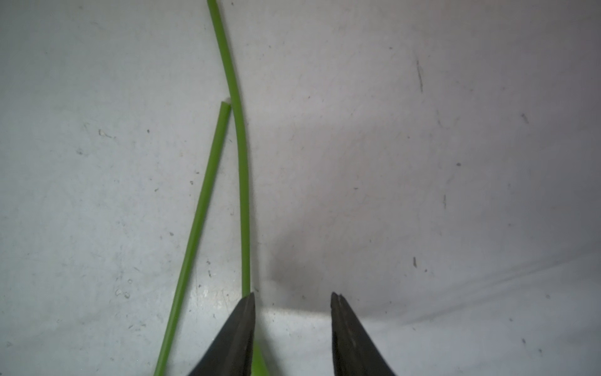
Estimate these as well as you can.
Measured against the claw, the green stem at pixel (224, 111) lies left.
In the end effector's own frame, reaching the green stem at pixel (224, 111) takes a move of 3.6 cm to the left, 7.2 cm up and 5.0 cm forward.
